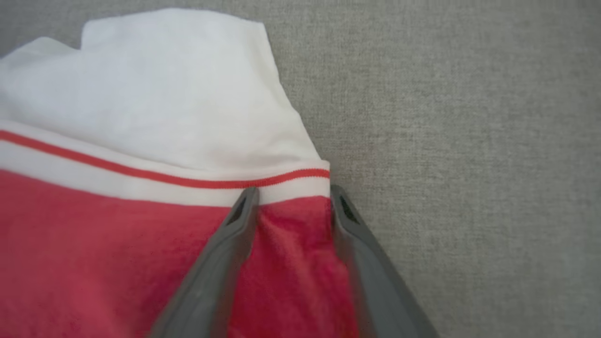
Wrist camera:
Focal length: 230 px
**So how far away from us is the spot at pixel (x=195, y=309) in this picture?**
~61 millimeters

